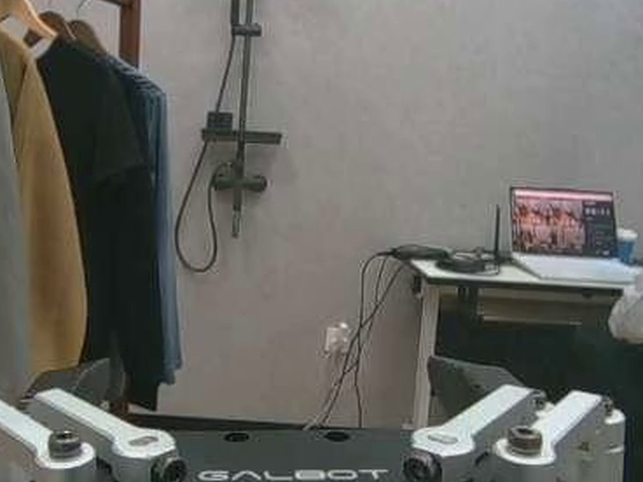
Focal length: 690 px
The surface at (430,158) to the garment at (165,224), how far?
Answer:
139.4 centimetres.
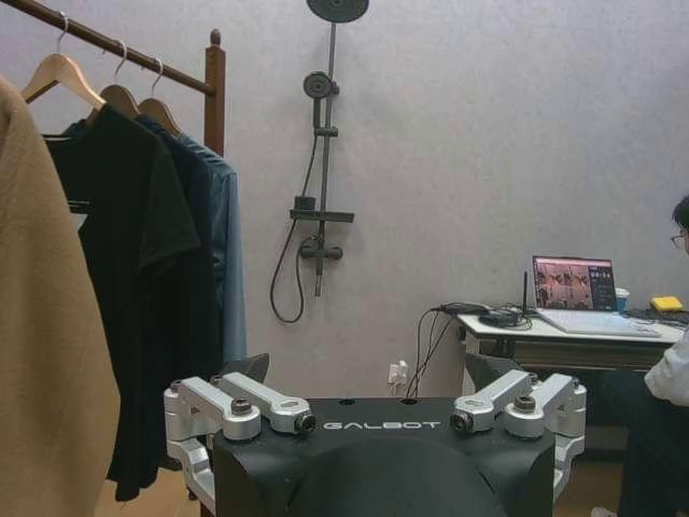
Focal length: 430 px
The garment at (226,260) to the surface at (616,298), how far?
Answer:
165.1 centimetres.
